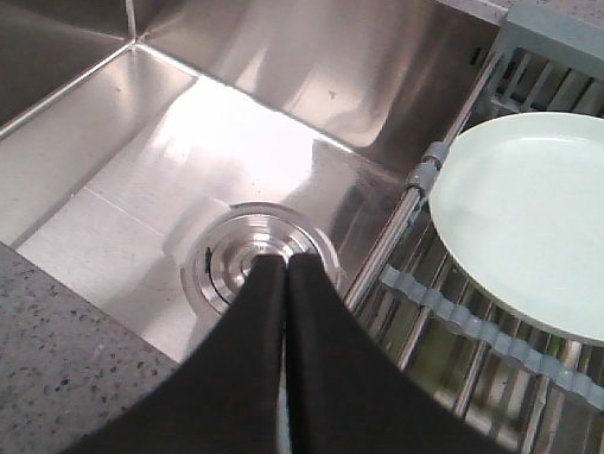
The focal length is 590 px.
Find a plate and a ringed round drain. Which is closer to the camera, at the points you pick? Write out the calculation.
Plate: pixel (548, 203), depth: about 38.5 cm
Ringed round drain: pixel (256, 228), depth: about 53.1 cm
Comparison: 38.5 < 53.1
Closer: plate
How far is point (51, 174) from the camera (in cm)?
54.0
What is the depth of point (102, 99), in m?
0.612
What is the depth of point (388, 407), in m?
0.067
